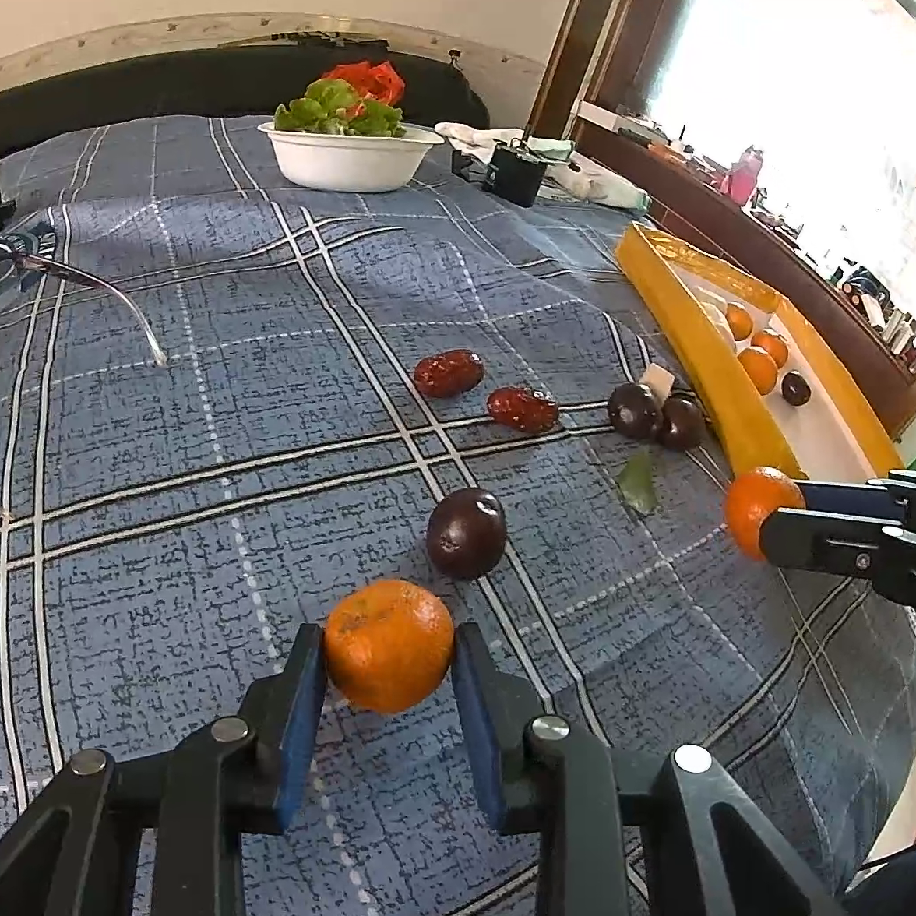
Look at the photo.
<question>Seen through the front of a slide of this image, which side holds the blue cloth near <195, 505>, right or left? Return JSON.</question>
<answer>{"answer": "left"}</answer>
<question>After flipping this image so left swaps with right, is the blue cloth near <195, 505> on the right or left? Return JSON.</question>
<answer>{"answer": "right"}</answer>
